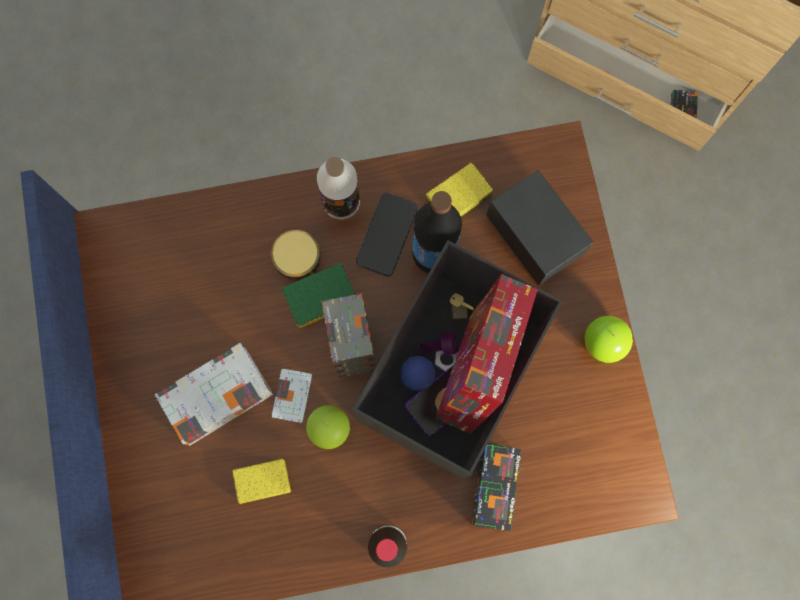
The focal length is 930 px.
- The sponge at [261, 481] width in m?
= 0.06
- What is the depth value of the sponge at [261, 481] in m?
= 1.55
